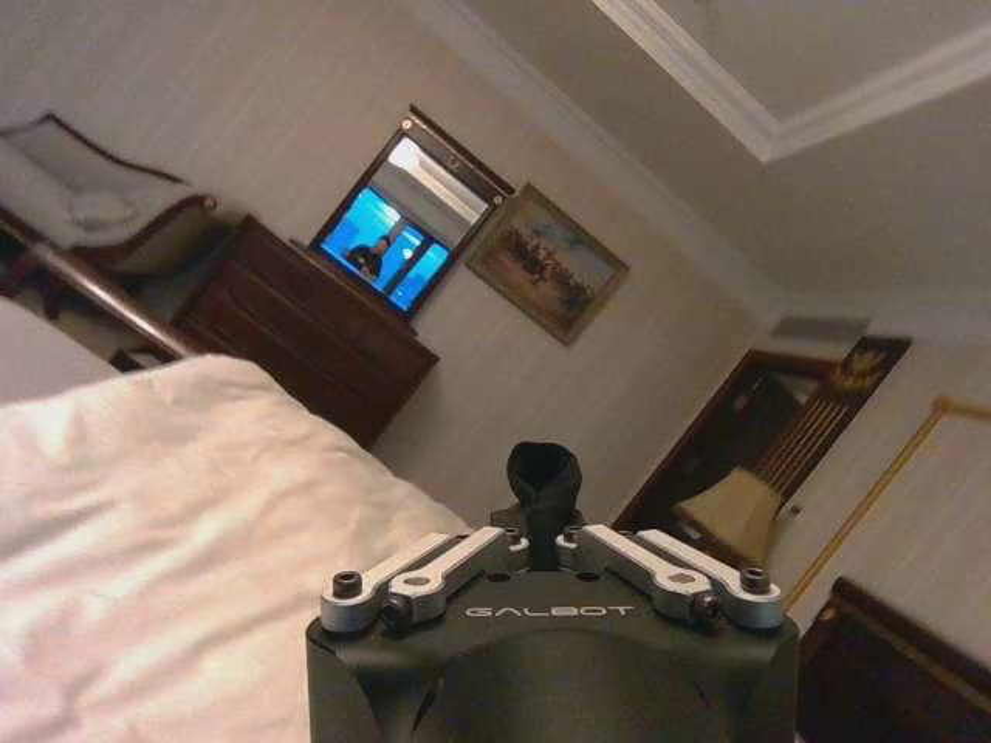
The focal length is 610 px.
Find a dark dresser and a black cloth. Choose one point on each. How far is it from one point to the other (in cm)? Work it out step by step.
Dark dresser: at (273, 305), depth ≈ 292.7 cm
Black cloth: at (363, 259), depth ≈ 338.7 cm
Difference across the image ≈ 45.4 cm
Depth difference = 338.7 − 292.7 = 46.0 cm
Total distance = √(difference across the image² + depth difference²) = √(45.4² + 46.0²) = 64.6 cm
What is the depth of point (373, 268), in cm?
340.5
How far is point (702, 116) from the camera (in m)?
2.743
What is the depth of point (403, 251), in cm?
341.8
